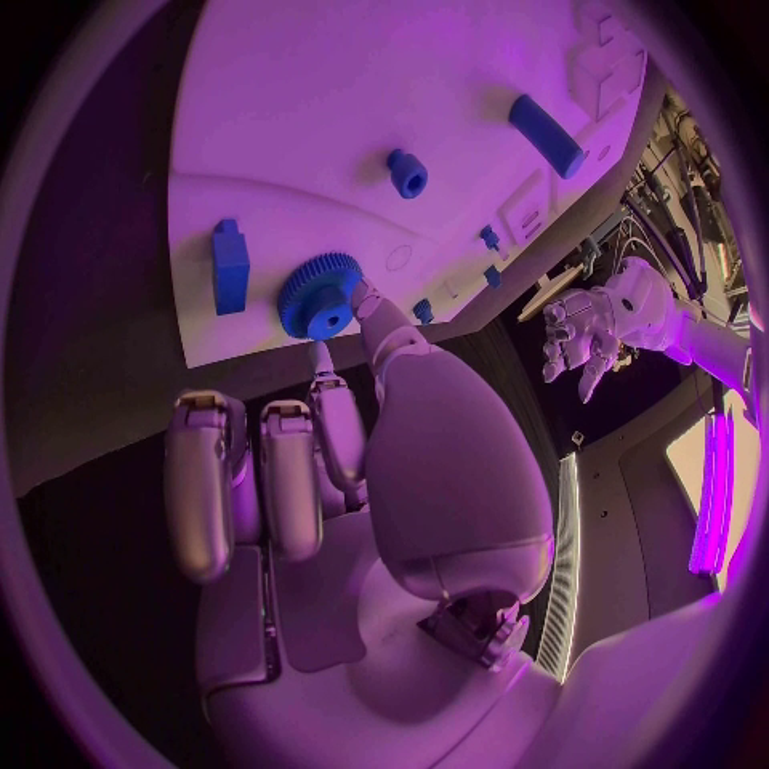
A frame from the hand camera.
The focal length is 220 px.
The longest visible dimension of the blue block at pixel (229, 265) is 31 mm.
